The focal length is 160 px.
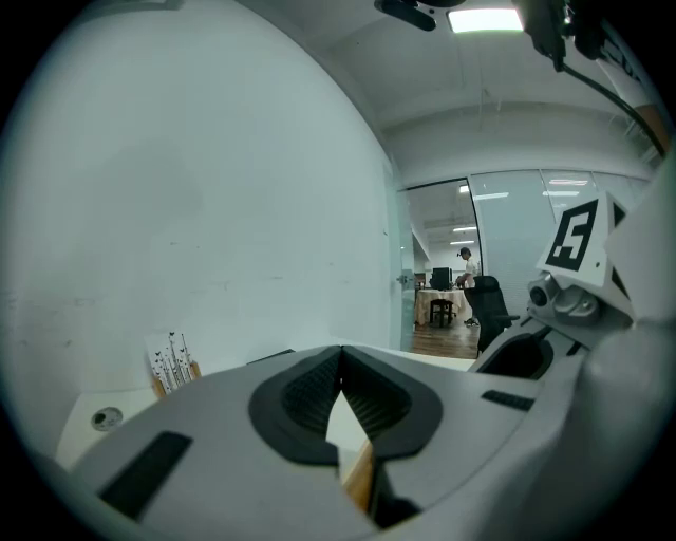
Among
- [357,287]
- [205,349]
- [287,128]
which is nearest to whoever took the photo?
[205,349]

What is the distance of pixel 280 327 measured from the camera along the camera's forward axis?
459 mm

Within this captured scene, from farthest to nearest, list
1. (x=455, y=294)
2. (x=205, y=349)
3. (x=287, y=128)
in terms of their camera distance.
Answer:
(x=455, y=294)
(x=287, y=128)
(x=205, y=349)

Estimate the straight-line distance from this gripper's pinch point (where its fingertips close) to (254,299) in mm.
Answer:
375

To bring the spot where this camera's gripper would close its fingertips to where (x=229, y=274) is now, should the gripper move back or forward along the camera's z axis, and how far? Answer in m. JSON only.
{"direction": "forward", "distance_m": 0.237}

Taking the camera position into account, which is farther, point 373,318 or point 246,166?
point 373,318

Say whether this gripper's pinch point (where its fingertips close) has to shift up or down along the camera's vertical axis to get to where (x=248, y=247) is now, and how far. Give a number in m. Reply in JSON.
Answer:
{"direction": "up", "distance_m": 0.112}

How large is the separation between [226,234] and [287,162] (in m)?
0.350

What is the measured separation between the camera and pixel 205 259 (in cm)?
30.0

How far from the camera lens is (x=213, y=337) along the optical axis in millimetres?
299

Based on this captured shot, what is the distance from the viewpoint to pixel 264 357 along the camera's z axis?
0.402 meters

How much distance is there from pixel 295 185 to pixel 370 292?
752 mm

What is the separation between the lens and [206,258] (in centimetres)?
30.1

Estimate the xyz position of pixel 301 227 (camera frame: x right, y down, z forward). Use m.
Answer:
(-0.136, -0.151, 0.552)

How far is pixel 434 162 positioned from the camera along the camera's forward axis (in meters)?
1.817

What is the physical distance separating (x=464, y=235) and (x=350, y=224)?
3.669m

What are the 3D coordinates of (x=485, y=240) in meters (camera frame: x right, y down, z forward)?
(1.790, -0.361, 1.537)

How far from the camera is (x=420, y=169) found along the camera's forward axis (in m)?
1.932

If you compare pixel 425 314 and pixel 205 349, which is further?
pixel 425 314

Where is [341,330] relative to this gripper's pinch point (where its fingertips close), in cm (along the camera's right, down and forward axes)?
(0.3, 23.4, 61.8)

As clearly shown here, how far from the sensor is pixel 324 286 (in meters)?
0.644

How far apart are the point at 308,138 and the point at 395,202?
1123 millimetres

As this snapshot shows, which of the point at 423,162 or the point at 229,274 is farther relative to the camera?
the point at 423,162

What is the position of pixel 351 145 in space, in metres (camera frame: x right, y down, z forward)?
(0.079, -0.838, 0.910)

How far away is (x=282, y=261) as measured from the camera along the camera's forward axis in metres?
0.482

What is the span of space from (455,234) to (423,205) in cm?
106.5

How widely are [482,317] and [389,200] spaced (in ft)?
4.396
